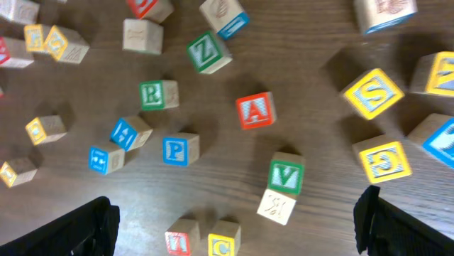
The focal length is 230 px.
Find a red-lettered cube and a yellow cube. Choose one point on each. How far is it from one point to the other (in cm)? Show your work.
Red-lettered cube: pixel (254, 105), depth ≈ 21.6 cm
Yellow cube: pixel (372, 92), depth ≈ 18.4 cm
Gap across the image ≈ 9.2 cm
Depth gap = 21.6 − 18.4 = 3.2 cm
Straight-line distance = √(gap across the image² + depth gap²) = √(9.2² + 3.2²) = 9.7 cm
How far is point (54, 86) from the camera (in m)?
0.33
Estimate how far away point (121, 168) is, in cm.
31.9
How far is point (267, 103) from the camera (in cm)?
21.2
